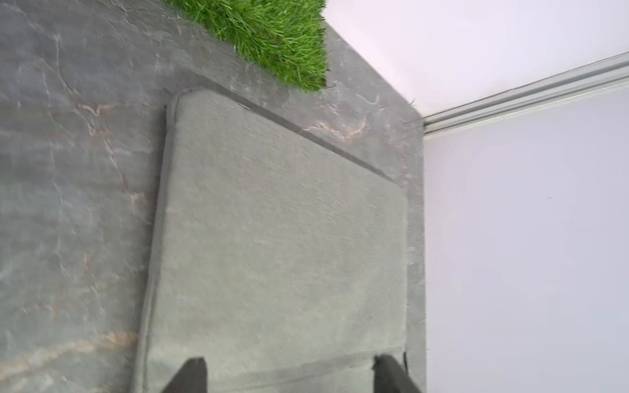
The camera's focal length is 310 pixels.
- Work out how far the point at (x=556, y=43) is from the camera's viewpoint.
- 548 mm.
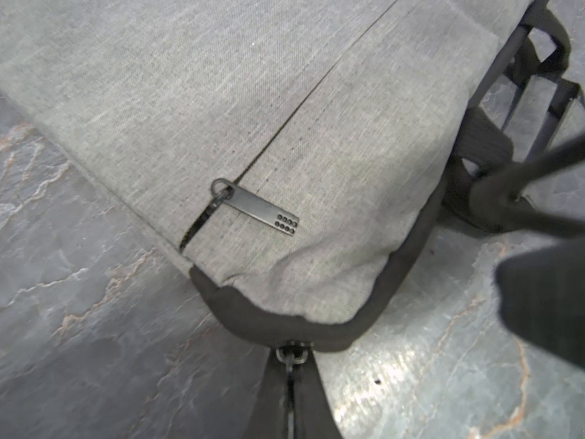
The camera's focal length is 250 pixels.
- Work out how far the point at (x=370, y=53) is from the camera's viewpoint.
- 135 mm.
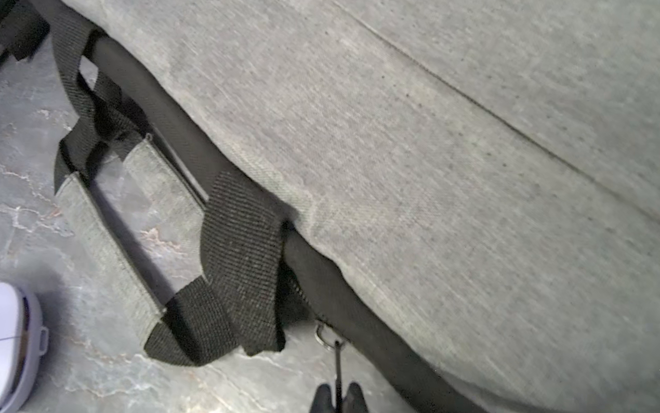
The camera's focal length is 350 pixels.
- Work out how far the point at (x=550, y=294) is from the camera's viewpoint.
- 84 mm.
